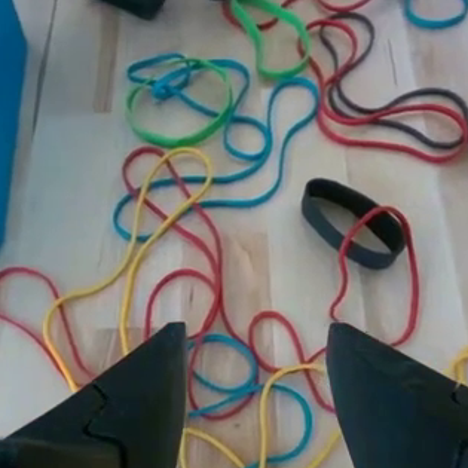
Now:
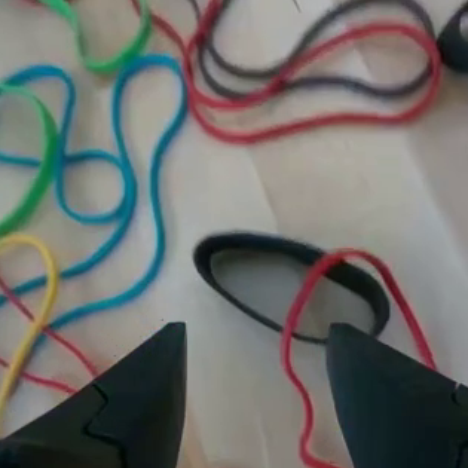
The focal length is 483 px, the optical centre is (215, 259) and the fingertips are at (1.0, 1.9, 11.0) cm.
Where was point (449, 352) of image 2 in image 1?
[426, 288]
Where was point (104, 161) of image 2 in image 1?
[256, 127]
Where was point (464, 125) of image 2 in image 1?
out of view
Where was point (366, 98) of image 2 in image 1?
[420, 144]
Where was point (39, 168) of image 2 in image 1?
[217, 117]
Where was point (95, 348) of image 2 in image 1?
[222, 226]
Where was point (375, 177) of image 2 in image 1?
[413, 186]
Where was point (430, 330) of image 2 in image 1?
[421, 272]
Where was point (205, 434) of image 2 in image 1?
[274, 289]
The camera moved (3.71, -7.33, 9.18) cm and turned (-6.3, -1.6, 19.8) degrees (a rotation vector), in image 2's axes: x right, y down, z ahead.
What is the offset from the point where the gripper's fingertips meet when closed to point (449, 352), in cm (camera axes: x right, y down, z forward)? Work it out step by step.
In image 1: (426, 288)
Lens distortion: small
Without the rotation = (426, 288) rotated by (6.3, 1.6, -19.8) degrees = (432, 159)
Parallax in y = 159 - 352 = -193 px
Pixels from centre = 159 - 259 = -100 px
Depth = (focal length * move down - pixels from centre * move ahead) / parallax = (483 * (-7.33) - (-100) * 9.18) / (-193) = (-3540.39 - (-918)) / (-193) = -2622.39 / (-193) = 13.6 cm
Right of the camera = (x - centre x) * depth / focal length = (449 - 215) * 13.6 / 483 = 6.6 cm
Down from the camera = (y - centre y) * depth / focal length = (352 - 259) * 13.6 / 483 = 2.6 cm
From the fingertips = (right, down, depth) - fingertips = (6.6, 2.6, 13.6) - (1.0, 1.9, 11.0) = (5.6, 0.7, 2.6) cm
If I closed now, would that point be between the fingertips? no
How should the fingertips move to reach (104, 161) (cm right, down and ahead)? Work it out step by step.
In image 1: (256, 127)
Lens distortion: small
Without the rotation = (256, 127) rotated by (6.3, 1.6, -19.8) degrees = (213, 60)
Parallax in x = 213 - 104 = 109 px
Pixels from centre = 213 - 215 = -2 px
Depth = (focal length * move right - pixels from centre * move ahead) / parallax = (483 * 3.71 - (-2) * 9.18) / 109 = (1791.93 - (-18.36)) / 109 = 1810.29 / 109 = 16.6 cm
Right of the camera = (x - centre x) * depth / focal length = (104 - 215) * 16.6 / 483 = -3.8 cm
Down from the camera = (y - centre y) * depth / focal length = (161 - 259) * 16.6 / 483 = -3.4 cm
From the fingertips = (right, down, depth) - fingertips = (-3.8, -3.4, 16.6) - (1.0, 1.9, 11.0) = (-4.8, -5.3, 5.6) cm
If I closed now, would that point be between the fingertips? no
